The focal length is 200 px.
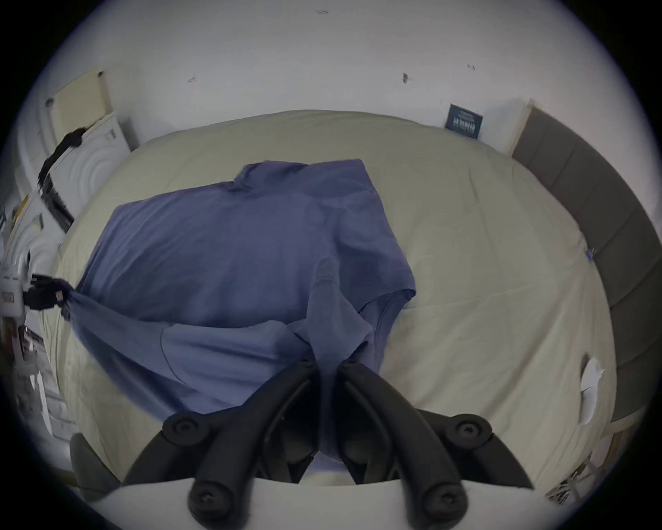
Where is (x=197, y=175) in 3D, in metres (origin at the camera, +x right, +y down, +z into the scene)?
(-0.298, -0.201, 0.340)

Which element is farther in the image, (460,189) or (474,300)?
(460,189)

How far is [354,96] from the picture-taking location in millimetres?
612

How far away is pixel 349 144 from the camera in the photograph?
0.401 m

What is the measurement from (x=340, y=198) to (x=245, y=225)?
13.3cm

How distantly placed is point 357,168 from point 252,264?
22.2 cm

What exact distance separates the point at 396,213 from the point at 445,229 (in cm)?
7.8

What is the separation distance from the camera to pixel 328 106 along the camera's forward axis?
65.7 cm

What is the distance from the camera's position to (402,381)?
0.501 feet

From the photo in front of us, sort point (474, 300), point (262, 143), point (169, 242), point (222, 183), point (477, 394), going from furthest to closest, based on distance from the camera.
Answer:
point (262, 143), point (222, 183), point (169, 242), point (474, 300), point (477, 394)

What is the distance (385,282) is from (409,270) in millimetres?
33

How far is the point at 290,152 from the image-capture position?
14.64 inches

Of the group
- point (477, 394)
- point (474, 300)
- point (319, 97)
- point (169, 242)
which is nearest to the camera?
point (477, 394)

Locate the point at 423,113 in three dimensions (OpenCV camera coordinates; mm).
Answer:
(401, -659, 616)

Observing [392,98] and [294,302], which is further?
[392,98]

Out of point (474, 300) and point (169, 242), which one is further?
point (169, 242)

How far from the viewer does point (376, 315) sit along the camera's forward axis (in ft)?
0.575

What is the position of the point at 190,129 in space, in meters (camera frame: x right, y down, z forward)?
(-0.689, -0.669, 0.642)

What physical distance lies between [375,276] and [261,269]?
12.2cm

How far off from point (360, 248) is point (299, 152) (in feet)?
0.951

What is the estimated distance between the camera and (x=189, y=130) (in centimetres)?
63.4

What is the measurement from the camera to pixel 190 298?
7.32 inches

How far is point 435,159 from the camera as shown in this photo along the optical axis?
0.383m
